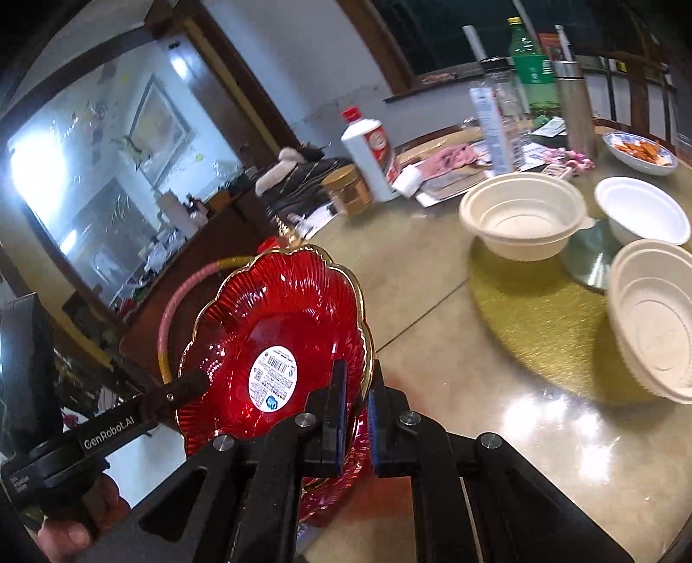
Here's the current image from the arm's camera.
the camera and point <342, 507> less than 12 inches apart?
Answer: yes
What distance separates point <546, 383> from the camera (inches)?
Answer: 7.0 inches
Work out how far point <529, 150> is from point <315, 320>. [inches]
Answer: 21.1 inches
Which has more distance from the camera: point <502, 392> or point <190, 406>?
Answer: point <502, 392>
